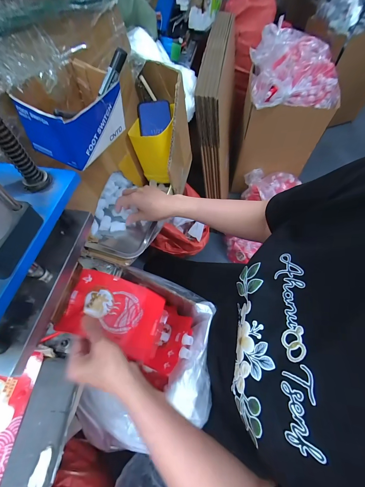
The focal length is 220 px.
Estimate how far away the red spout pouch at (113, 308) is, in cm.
37.4
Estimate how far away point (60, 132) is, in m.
0.268
